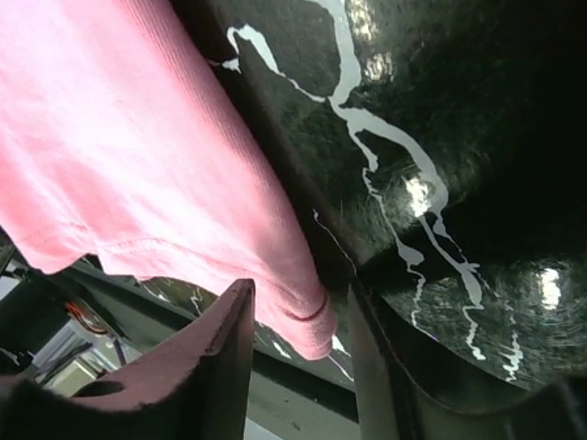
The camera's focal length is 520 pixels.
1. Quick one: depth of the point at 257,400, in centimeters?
It's 34.9 cm away.
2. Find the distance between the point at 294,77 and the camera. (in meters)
I'd estimate 0.102 m.
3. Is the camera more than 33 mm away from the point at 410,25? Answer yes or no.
Yes.
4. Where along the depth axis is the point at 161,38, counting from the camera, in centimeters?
I'd say 10.6 cm.
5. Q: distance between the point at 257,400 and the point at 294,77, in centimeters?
That's roughly 29.1 cm.
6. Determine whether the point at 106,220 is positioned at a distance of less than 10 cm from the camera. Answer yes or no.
No.
